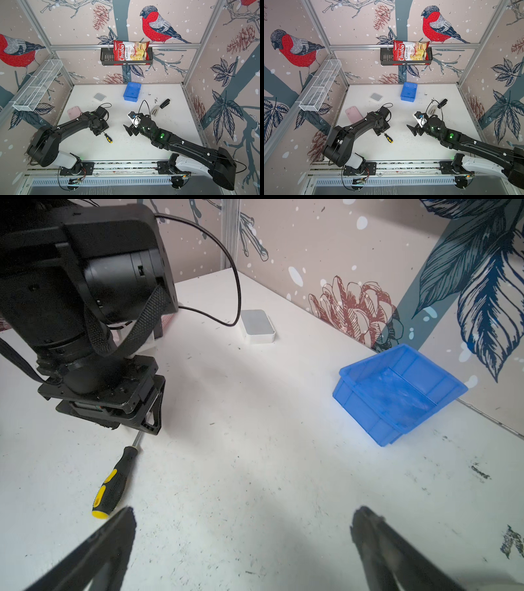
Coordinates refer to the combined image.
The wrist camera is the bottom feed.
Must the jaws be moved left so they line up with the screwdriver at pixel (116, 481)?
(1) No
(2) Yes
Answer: (2)
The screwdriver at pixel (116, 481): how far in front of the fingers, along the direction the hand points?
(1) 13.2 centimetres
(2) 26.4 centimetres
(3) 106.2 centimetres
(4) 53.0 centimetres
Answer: (1)
